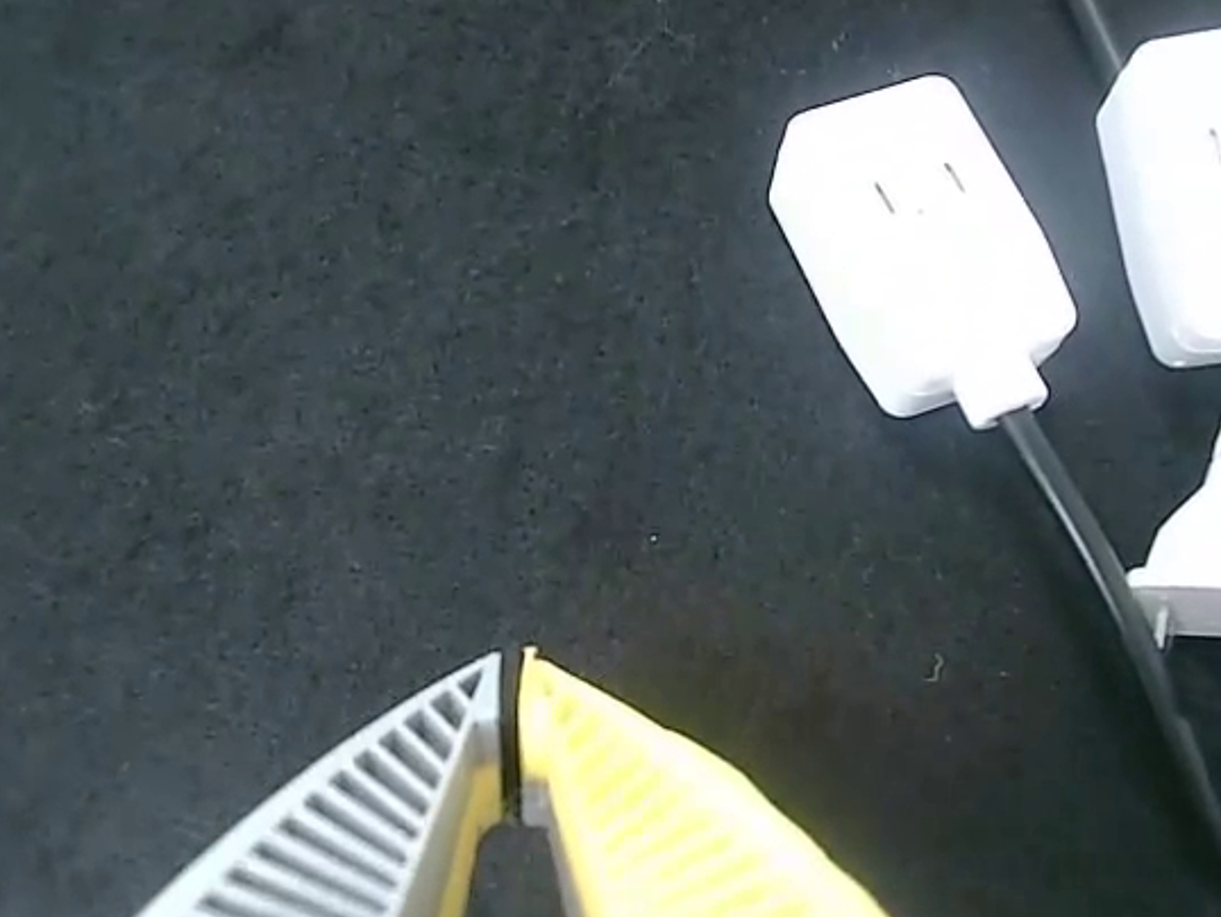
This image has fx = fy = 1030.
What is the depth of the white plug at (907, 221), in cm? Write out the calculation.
Real size ≈ 5.5 cm
Edges: (847, 100), (1003, 413)
Size in pixels = √((1003 - 847)² + (413 - 100)²) = 350 px
Distance from the camera = focal length × real size / size in pixels = 1030 × 5.5 / 350 = 16.2 cm
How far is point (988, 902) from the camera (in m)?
0.149
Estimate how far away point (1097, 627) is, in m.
0.160
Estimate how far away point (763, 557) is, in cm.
16.3
